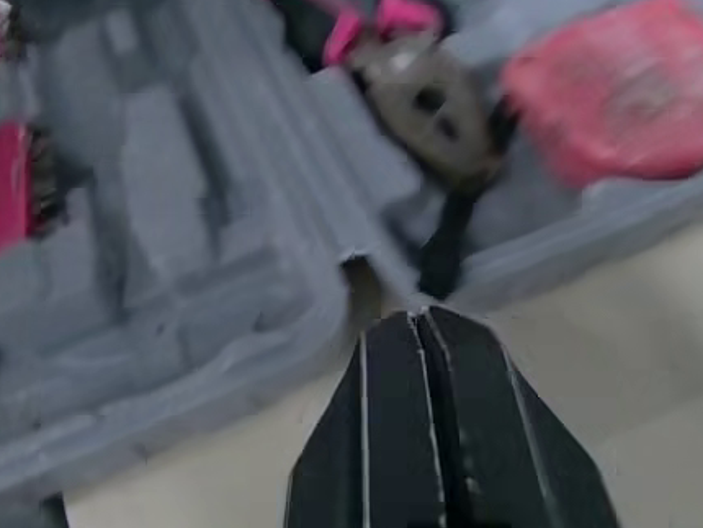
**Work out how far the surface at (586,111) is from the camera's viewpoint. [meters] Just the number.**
0.161

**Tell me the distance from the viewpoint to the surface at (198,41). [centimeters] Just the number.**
20.5

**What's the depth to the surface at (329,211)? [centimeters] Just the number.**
15.5

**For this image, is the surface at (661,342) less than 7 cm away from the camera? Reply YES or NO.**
NO

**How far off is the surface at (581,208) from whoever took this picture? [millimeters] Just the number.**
150

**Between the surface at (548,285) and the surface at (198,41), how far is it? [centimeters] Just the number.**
13.1

